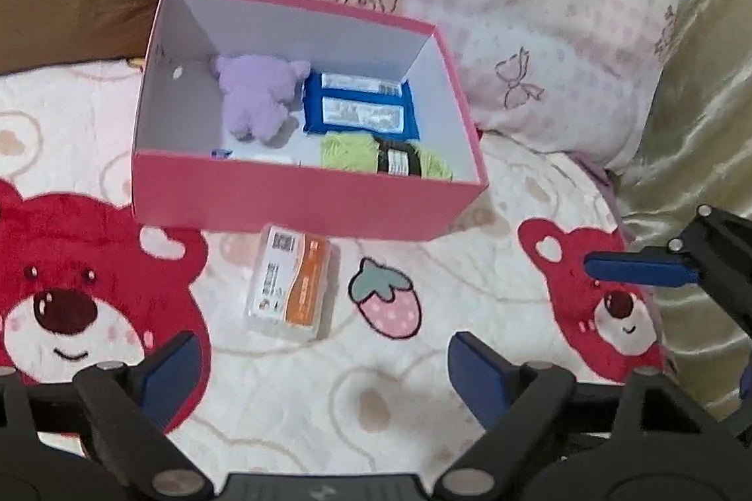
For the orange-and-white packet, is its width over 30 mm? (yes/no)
yes
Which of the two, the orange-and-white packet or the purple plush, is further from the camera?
the purple plush
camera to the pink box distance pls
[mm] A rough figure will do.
384 mm
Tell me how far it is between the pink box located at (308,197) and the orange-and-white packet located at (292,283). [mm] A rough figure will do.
69 mm
